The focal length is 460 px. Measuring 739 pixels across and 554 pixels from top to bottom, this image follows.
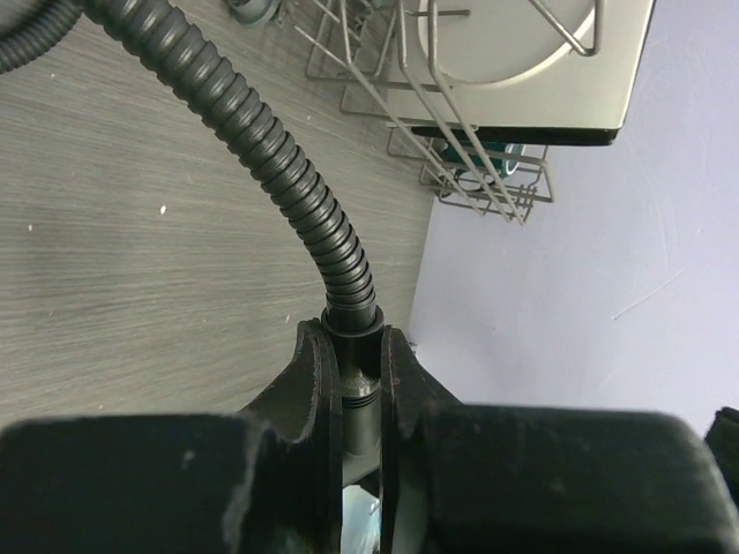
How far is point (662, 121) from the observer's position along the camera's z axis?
635 mm

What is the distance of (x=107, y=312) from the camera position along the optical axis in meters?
0.279

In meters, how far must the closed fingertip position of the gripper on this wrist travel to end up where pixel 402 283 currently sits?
0.561

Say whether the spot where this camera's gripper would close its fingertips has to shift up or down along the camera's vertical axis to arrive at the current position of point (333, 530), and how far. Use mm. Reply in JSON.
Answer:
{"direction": "down", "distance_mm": 23}

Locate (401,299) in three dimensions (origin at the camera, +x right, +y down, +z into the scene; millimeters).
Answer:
(48, 32, 718)

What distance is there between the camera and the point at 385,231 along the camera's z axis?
23.95 inches

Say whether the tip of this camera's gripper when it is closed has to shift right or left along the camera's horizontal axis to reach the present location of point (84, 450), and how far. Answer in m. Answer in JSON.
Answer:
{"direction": "left", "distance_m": 0.017}

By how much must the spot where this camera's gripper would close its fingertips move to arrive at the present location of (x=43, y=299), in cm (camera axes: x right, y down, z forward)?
(-17.5, -0.7, 9.5)

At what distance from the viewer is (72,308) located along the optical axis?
0.850 feet

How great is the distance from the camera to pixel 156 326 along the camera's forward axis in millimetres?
314

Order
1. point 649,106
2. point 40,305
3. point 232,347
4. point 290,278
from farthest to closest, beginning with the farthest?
point 649,106 → point 290,278 → point 232,347 → point 40,305

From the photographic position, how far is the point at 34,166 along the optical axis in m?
0.226

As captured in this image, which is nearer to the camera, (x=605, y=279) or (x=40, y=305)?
(x=40, y=305)

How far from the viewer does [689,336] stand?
24.93 inches

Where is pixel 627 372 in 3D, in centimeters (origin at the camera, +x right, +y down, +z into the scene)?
(38.3, 13.8, 66.9)

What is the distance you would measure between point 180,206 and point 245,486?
31.0 cm

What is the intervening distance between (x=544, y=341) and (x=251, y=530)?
0.742m

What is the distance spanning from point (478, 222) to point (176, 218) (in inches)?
21.29

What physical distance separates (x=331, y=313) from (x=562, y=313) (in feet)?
2.136

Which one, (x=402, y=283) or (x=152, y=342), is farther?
(x=402, y=283)

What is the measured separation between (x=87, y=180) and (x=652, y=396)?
0.737 meters

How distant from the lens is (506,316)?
738 mm

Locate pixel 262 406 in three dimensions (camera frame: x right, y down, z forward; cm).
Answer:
(-1.9, 2.3, 8.1)

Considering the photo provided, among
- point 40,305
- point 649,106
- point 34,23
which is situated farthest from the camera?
point 649,106

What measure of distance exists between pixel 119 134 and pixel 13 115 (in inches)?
2.11

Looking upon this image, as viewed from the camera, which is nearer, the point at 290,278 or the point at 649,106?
the point at 290,278

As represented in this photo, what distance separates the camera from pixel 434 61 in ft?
0.837
